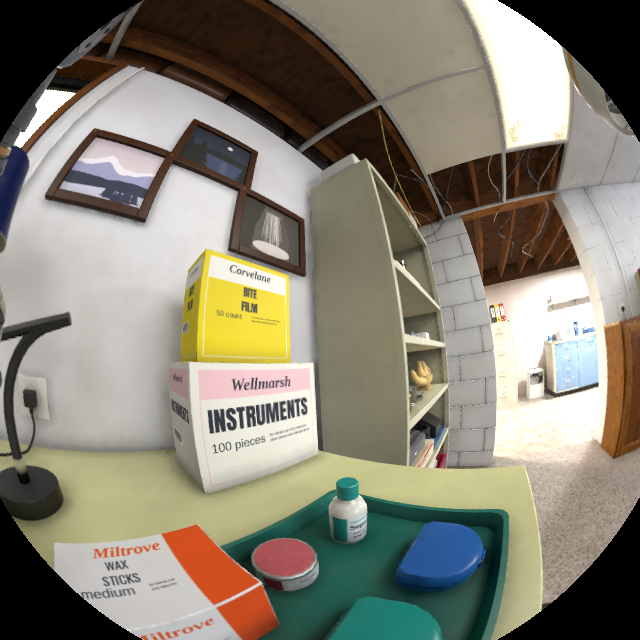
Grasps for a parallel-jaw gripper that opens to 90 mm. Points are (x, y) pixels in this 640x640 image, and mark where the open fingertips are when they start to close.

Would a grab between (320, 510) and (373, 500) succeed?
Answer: Yes

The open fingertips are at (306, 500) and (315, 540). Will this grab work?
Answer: No

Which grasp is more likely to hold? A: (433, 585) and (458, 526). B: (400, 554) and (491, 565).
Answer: B

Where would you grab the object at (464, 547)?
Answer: [[398, 556], [493, 562]]

